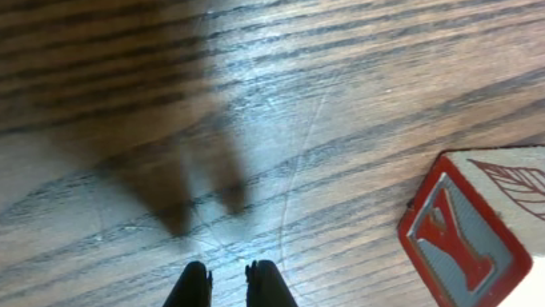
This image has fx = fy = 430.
<question>Is the small wooden block located at (525, 247) less than 0.079 m from the gripper's fingertips? (Y/N)</question>
<answer>Y</answer>
